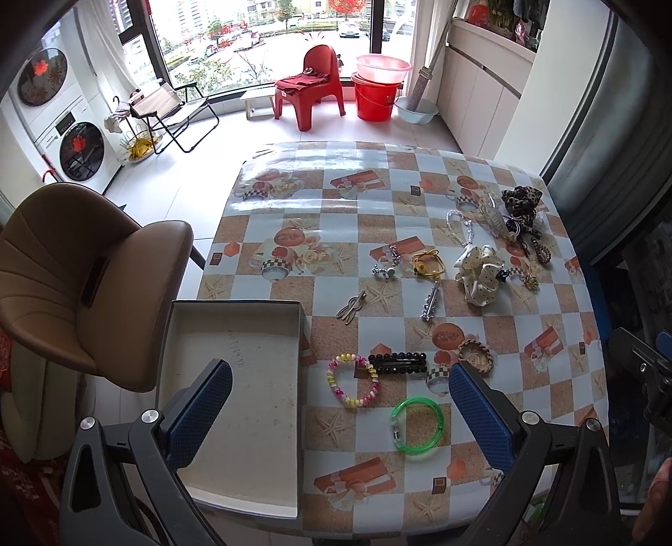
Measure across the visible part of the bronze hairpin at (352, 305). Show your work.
Physical size ≈ 5.4 cm
Opposite edges: (342, 320), (364, 289)
Size in pixels = √((364 - 342)² + (320 - 289)²) = 38 px
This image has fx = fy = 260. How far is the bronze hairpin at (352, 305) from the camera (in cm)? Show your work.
Depth = focal length × physical size / size in pixels = 260 × 5.4 / 38 = 36.9 cm
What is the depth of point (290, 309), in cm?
35.3
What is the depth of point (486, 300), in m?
0.368
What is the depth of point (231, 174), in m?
1.341
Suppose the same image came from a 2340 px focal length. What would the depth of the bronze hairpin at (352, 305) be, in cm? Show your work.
Depth = focal length × physical size / size in pixels = 2340 × 5.4 / 38 = 332.5 cm
